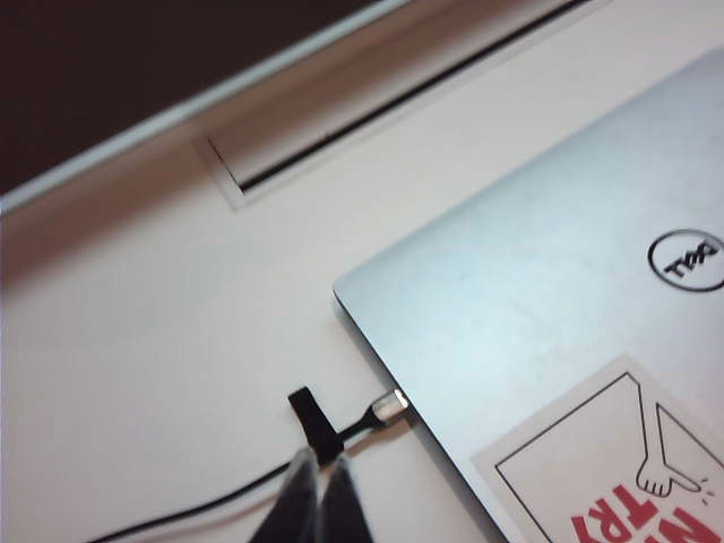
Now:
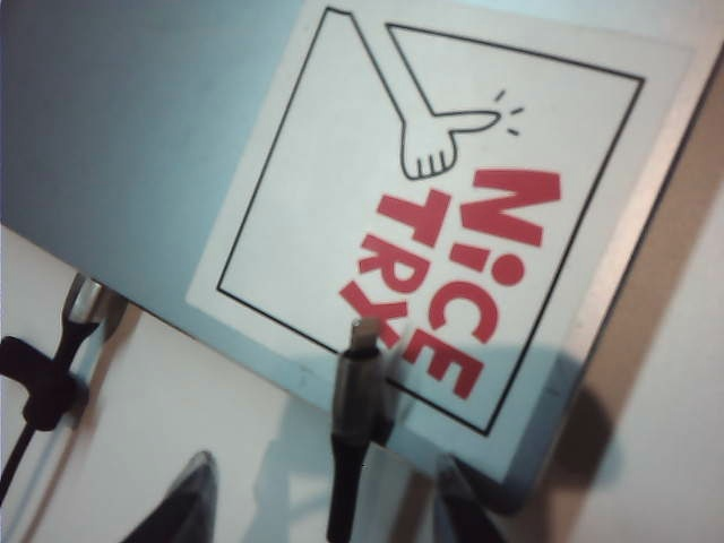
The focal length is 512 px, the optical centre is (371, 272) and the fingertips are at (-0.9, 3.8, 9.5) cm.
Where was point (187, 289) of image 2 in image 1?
[474, 452]
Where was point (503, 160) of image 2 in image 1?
[694, 512]
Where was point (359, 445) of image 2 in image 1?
out of view
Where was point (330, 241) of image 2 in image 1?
[578, 487]
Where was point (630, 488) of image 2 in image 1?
out of view
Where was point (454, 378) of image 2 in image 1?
out of view
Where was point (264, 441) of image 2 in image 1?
out of view
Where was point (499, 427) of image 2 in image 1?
out of view
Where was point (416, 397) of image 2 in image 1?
out of view
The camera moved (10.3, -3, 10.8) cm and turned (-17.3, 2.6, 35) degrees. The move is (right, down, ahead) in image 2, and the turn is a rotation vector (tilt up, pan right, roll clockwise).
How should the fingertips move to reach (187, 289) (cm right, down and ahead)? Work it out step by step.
Match in image 1: (474, 452)
Lens distortion: small
With the camera's turn undone = (474, 452) rotated by (17.3, -2.6, -35) degrees = (483, 220)
Parallax in x = 483 − 187 = 296 px
Pixels from centre = 483 − 371 = 112 px
Depth = (focal length × move right − pixels from centre × move ahead) / parallax = (512 × 10.3 − 112 × 10.8) / 296 = (5273.6 − 1209.6) / 296 = 4064 / 296 = 13.7 cm
Right of the camera = (x − centre x) × depth / focal length = (187 − 371) × 13.7 / 512 = -4.9 cm
Down from the camera = (y − centre y) × depth / focal length = (289 − 272) × 13.7 / 512 = 0.5 cm
Offset = (right, down, depth) − fingertips = (-4.9, 0.5, 13.7) − (-0.9, 3.8, 9.5) = (-4.0, -3.3, 4.2) cm
Between the fingers? no
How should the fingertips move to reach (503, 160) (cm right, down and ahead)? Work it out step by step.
Match in image 1: (694, 512)
Lens distortion: small
With the camera's turn undone = (694, 512) rotated by (17.3, -2.6, -35) degrees = (683, 146)
Parallax in x = 683 − 503 = 180 px
Pixels from centre = 683 − 371 = 312 px
Depth = (focal length × move right − pixels from centre × move ahead) / parallax = (512 × 10.3 − 312 × 10.8) / 180 = (5273.6 − 3369.6) / 180 = 1904 / 180 = 10.6 cm
Right of the camera = (x − centre x) × depth / focal length = (503 − 371) × 10.6 / 512 = 2.7 cm
Down from the camera = (y − centre y) × depth / focal length = (160 − 272) × 10.6 / 512 = -2.3 cm
Offset = (right, down, depth) − fingertips = (2.7, -2.3, 10.6) − (-0.9, 3.8, 9.5) = (3.6, -6.1, 1.1) cm
Between the fingers? no
